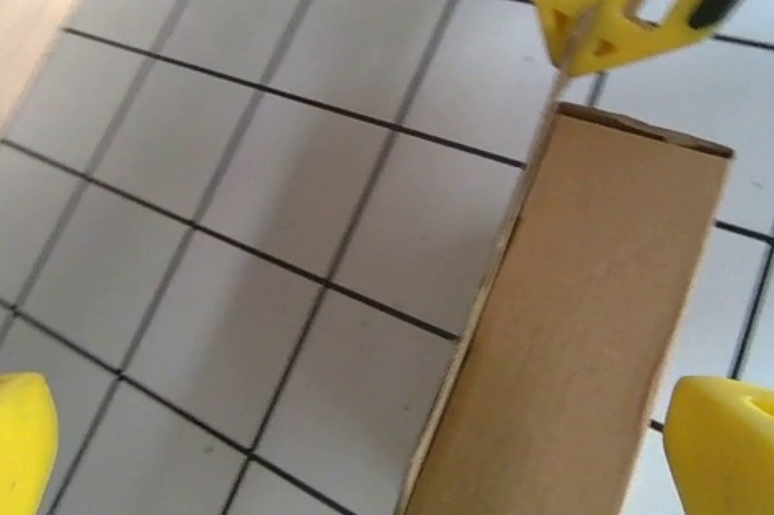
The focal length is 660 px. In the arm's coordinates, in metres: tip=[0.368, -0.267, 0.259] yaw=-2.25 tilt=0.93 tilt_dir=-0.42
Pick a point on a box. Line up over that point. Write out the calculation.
Box: pixel (521, 469)
Spot straight below the gripper: (472, 434)
Error right in the image ≈ 0.012 m
Error up in the image ≈ -0.008 m
Image right, in the arm's axes = (cos(yaw), sin(yaw)) = (cos(-2.25), sin(-2.25)) = (-0.628, -0.778)
Image up, in the arm's axes = (-sin(yaw), cos(yaw)) = (0.778, -0.628)
Move = error right · image right + error up · image up = 0.012 · (-0.628, -0.778) + (-0.008) · (0.778, -0.628) = (-0.014, -0.004) m
New position = tip + move = (0.368, -0.267) + (-0.014, -0.004) = (0.354, -0.271) m
Distance to move = √((-0.014)² + (-0.004)²) = 0.015 m
Lined up to begin with (within 0.02 m)? 0.015 < 0.02, so yes
